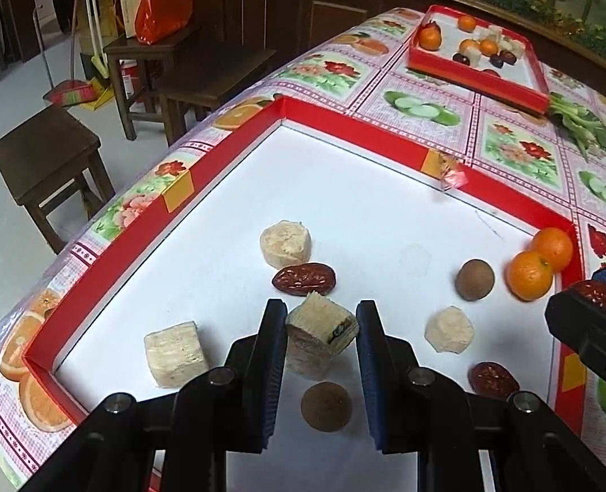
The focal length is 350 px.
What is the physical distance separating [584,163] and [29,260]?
4.733ft

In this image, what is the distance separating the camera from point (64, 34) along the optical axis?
91.14 inches

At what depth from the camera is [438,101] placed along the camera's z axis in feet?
1.077

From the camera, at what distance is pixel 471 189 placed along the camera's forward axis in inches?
8.89

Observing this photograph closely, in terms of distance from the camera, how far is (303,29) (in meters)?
1.162

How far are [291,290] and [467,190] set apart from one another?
0.149 m

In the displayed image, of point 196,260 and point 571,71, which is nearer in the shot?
point 196,260

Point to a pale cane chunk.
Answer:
(320, 327)

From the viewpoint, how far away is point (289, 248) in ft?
0.570

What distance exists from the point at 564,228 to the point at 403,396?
214mm

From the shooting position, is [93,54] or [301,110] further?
[93,54]

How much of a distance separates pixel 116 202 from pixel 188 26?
124.5 centimetres

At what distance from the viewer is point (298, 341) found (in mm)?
127

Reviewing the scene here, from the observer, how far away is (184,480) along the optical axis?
0.050 meters

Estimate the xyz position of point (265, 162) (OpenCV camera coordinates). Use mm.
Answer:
(-27, -58, 238)

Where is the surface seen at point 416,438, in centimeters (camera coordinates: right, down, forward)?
(2.4, 4.2, 6.4)

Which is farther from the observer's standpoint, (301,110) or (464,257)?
(301,110)

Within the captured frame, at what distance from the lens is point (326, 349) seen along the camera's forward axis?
11.8cm
